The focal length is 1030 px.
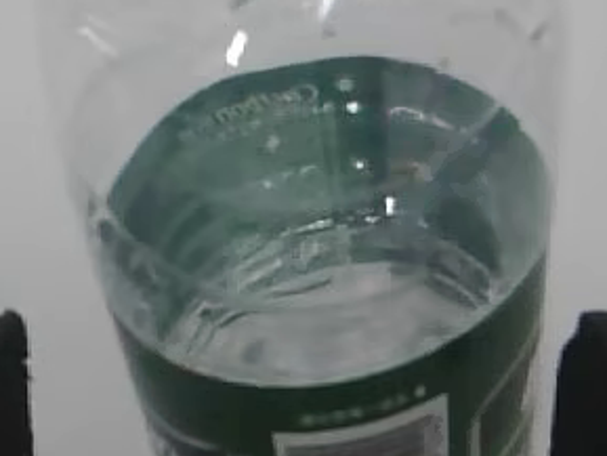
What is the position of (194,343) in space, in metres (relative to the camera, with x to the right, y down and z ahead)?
(-0.012, 0.013, 0.118)

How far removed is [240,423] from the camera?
121 mm

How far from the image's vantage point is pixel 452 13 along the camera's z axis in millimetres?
308

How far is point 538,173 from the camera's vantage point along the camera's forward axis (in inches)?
9.49

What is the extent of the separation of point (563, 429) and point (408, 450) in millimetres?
19

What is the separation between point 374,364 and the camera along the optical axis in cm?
11.5

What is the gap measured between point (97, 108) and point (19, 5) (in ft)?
0.229

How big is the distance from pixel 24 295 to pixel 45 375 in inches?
0.98

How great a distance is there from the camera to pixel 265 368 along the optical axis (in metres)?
0.115

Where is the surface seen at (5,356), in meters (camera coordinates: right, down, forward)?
(-0.031, 0.013, 0.110)

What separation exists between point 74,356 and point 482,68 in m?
0.137

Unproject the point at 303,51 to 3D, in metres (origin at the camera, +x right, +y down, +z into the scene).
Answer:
(0.000, -0.052, 0.300)

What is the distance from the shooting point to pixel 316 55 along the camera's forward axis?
297 millimetres

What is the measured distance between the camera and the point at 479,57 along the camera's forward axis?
28.9 cm

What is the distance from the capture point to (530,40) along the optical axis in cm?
29.2

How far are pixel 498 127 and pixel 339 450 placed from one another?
0.147 m

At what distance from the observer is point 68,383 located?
0.217 m
